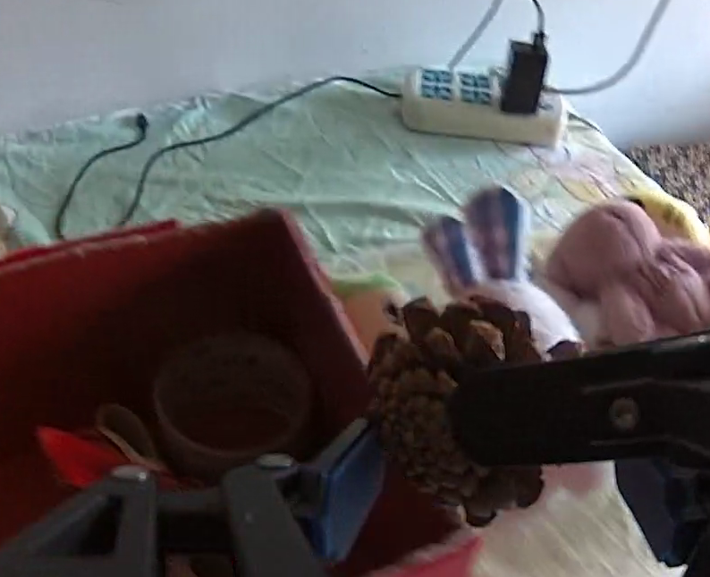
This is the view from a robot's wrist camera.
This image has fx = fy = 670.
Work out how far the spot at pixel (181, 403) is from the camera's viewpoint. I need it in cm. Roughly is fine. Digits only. 35
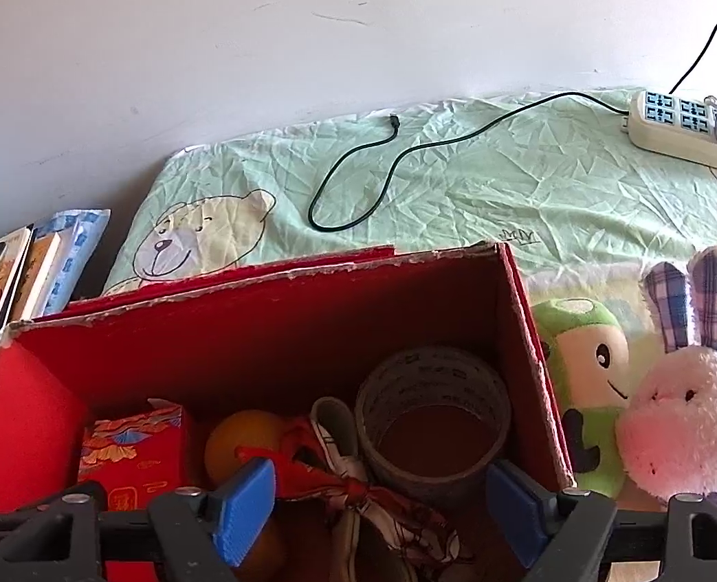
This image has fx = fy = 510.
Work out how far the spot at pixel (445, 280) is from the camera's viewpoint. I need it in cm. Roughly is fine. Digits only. 24
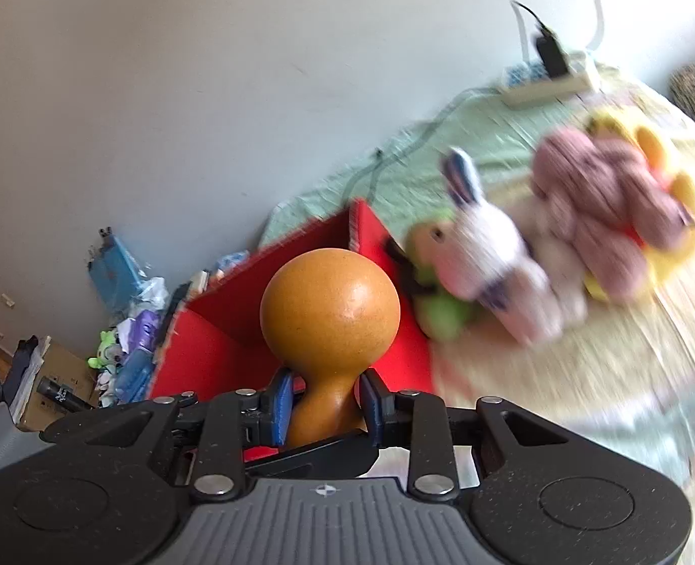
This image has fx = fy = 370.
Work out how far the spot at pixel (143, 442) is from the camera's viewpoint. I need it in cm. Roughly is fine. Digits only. 6
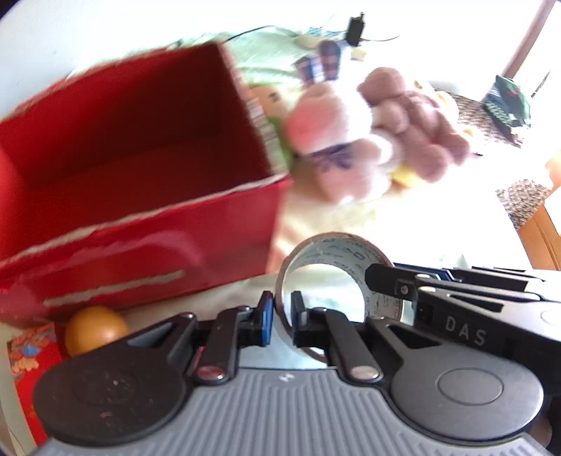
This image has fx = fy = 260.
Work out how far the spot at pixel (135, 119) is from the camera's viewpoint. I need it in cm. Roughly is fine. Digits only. 23
